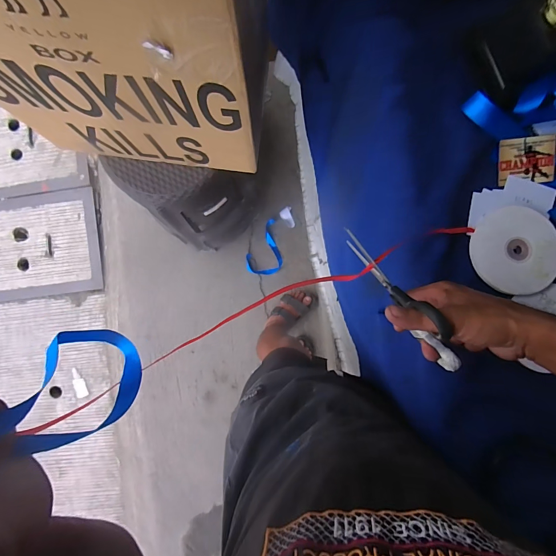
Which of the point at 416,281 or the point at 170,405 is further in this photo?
the point at 170,405

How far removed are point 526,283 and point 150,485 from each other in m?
1.408

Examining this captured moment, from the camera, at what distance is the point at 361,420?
41.7cm

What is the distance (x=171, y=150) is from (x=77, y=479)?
152.4 centimetres

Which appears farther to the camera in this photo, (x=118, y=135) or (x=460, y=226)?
(x=118, y=135)

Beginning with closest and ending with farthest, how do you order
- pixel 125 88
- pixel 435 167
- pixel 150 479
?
pixel 435 167 < pixel 125 88 < pixel 150 479

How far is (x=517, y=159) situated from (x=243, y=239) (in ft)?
3.293

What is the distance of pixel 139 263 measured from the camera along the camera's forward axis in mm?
1320

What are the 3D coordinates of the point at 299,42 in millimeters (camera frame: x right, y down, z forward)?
(42, -465, 643)

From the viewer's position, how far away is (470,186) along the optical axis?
16.23 inches

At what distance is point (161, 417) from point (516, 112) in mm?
1401

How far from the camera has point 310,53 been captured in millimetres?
611

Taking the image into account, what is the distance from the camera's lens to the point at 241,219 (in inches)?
43.37

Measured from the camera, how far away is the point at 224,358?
4.275 ft

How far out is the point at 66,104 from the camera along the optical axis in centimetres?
51.5

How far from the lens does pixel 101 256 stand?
140.8cm

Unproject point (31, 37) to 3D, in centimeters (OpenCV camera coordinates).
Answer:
(-28.9, -28.2, 37.6)

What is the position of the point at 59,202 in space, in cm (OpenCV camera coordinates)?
(-96.6, -33.3, 141.1)

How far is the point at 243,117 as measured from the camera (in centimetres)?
50.1

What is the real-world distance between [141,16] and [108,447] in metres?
1.610

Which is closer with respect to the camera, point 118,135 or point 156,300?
point 118,135

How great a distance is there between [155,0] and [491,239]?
450 millimetres

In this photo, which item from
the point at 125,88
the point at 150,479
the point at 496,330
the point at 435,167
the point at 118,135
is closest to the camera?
the point at 496,330
